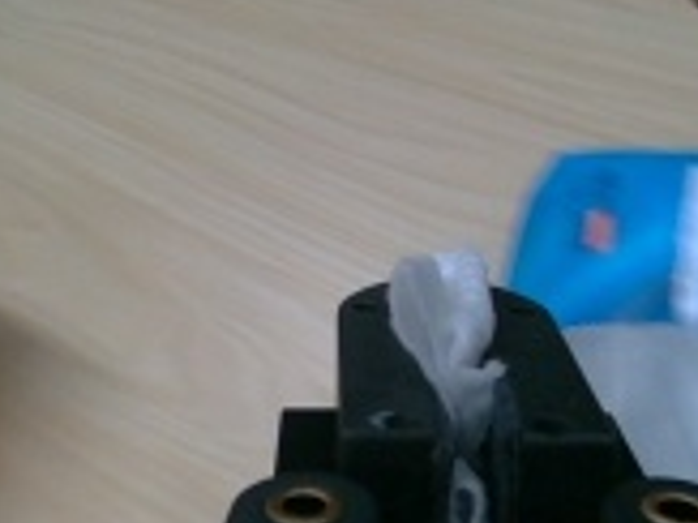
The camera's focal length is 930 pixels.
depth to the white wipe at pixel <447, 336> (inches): 3.5
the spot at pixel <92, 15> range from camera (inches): 18.7
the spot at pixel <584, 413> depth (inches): 3.1
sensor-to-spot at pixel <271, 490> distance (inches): 2.8
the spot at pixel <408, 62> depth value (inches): 15.7
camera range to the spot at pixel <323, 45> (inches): 16.5
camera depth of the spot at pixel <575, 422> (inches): 3.0
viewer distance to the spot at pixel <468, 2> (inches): 16.7
